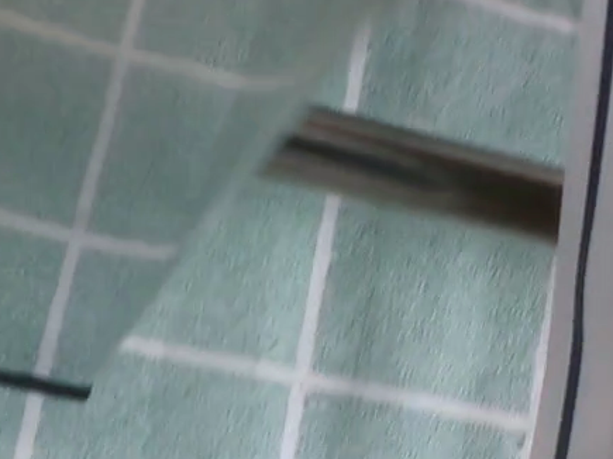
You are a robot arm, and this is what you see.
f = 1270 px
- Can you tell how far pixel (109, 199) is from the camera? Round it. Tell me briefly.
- It's about 24 cm away.
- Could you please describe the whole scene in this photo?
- The photo is a tilted, slightly blurry close-up of a textured, pale green surface crossed by a grid of white lines. A brownish-grey bar lies across the middle right, and a pale strip with a dark line runs up the right edge. On the left, a see-through or hazy area with a slanted edge covers part of the grid, and a short dark piece shows near the bottom left.
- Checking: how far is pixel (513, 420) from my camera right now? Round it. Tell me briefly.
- 25 cm from the camera.
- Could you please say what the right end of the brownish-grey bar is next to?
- The right end of the bar is next to the pale upright strip with a dark line along it.
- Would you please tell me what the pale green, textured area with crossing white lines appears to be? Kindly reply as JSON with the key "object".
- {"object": "surface with a tile-like grid pattern"}
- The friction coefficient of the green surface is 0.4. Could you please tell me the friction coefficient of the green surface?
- The friction coefficient of the green surface is 0.4.
